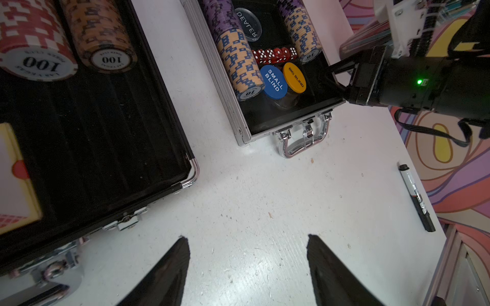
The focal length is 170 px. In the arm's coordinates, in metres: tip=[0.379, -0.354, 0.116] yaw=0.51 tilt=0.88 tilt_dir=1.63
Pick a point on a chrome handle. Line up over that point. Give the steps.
Chrome handle: at (302, 142)
Spot straight below the gripper: (201, 229)
Offset right in the image ≈ 0.133 m
Offset up in the image ≈ 0.102 m
Image right, in the arm's axes = (cos(yaw), sin(yaw)) = (cos(0.51), sin(0.51)) = (0.873, 0.488)
Image up, in the arm's axes = (-sin(yaw), cos(yaw)) = (-0.488, 0.873)
Move = offset right · image right + offset up · image up = 0.133 · (0.873, 0.488) + 0.102 · (-0.488, 0.873) = (0.066, 0.154) m
Goal = tip + move = (0.379, -0.354) + (0.066, 0.154) = (0.445, -0.200) m
Length of the move = √(0.066² + 0.154²) = 0.168 m
Already lined up (within 0.02 m)? 0.168 ≥ 0.02, so no
